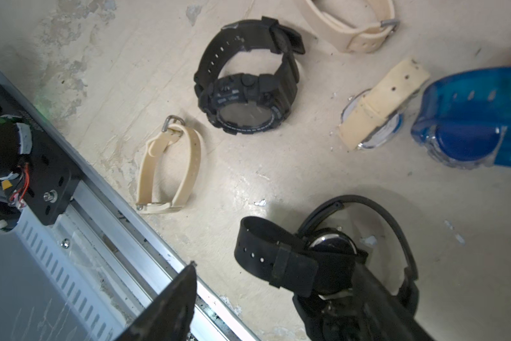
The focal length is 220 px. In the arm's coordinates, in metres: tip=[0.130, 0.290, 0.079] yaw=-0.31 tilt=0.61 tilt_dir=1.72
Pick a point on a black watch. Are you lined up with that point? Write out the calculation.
Black watch: at (245, 103)
Spot straight below the gripper: (291, 259)
Offset right in the picture ~ -0.026 m
Offset up in the picture ~ 0.084 m
Picture right, in the arm's axes = (cos(yaw), sin(yaw)) = (cos(-0.31), sin(-0.31)) = (0.952, -0.305)
Picture up, in the arm's axes = (-sin(yaw), cos(yaw)) = (0.305, 0.952)
Move = offset right * picture right + offset up * picture up = -0.026 * (0.952, -0.305) + 0.084 * (0.305, 0.952) = (0.001, 0.088) m
New position = tip + move = (0.130, 0.290) + (0.001, 0.088) = (0.131, 0.378) m
Distance to move = sqrt(0.001**2 + 0.088**2) = 0.088 m
Lined up (within 0.02 m)? 0.088 >= 0.02, so no
